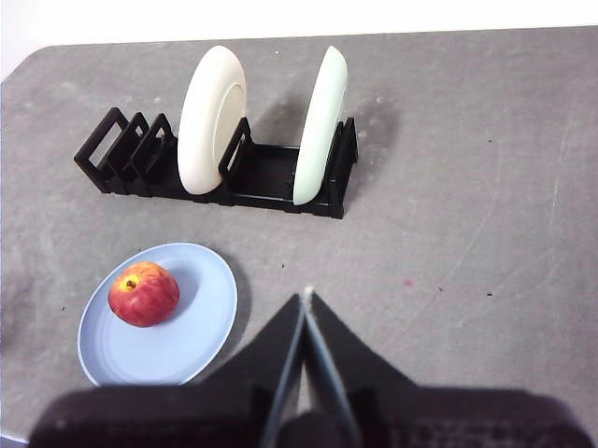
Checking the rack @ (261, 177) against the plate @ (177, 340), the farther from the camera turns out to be the rack.
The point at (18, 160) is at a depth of 77.7 centimeters.
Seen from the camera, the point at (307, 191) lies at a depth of 50.2 centimeters.
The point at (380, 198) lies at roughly 58.7 centimeters from the camera.
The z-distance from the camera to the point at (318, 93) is 43.2 centimeters.
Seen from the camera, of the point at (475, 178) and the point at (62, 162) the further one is the point at (62, 162).
